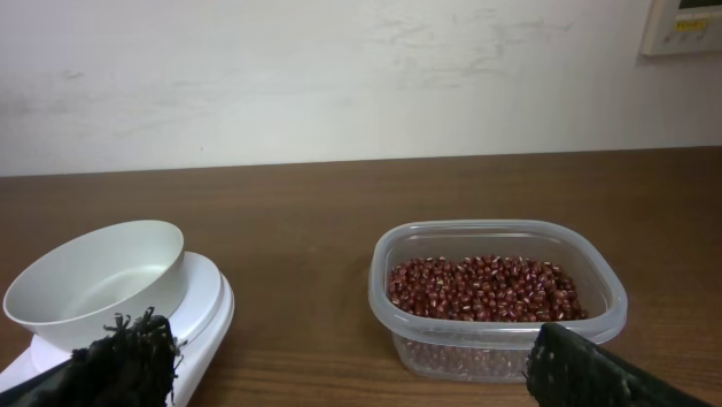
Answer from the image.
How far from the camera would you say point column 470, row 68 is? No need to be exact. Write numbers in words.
Twenty-one inches.
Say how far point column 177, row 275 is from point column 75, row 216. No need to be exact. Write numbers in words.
Fifteen inches.
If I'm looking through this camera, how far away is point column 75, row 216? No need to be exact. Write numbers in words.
Twenty-one inches.
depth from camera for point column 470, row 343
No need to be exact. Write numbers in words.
Nine inches.
